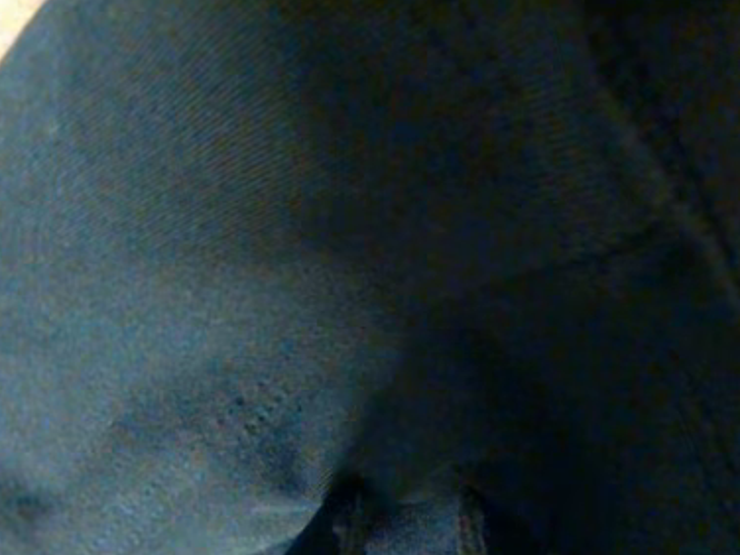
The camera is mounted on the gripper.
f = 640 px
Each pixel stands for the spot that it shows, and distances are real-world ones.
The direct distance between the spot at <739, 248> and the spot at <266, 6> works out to 6.6 cm.
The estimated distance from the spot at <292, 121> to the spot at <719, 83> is 5.3 cm.
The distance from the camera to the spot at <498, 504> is 8.8 cm.
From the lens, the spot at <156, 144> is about 9.6 cm away.
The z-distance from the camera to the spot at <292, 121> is 8.7 cm.
